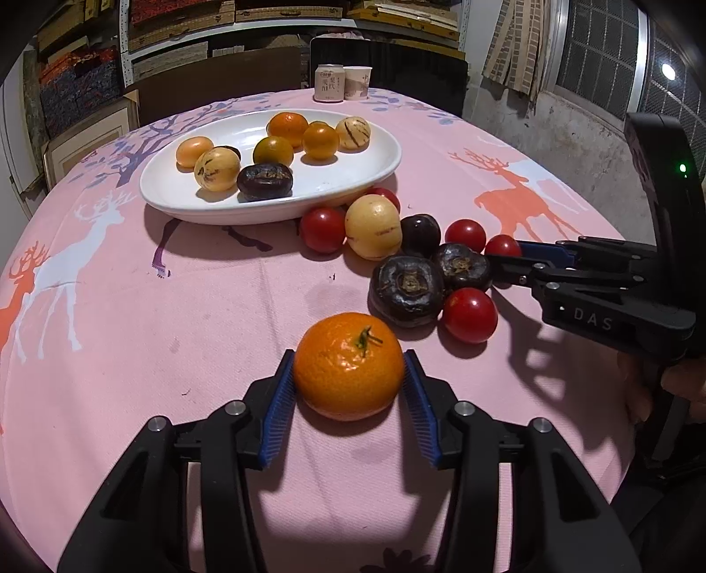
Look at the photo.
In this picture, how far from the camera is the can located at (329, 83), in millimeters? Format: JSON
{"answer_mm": 445}
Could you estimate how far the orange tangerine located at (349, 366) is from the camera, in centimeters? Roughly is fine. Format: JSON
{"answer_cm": 9}
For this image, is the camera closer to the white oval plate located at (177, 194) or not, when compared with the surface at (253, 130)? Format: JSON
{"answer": true}
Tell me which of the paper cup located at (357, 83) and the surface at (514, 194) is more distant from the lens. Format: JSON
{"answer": "paper cup located at (357, 83)"}
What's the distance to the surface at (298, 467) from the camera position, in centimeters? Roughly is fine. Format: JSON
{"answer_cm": 9}
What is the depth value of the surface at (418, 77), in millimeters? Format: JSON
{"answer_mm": 1161}
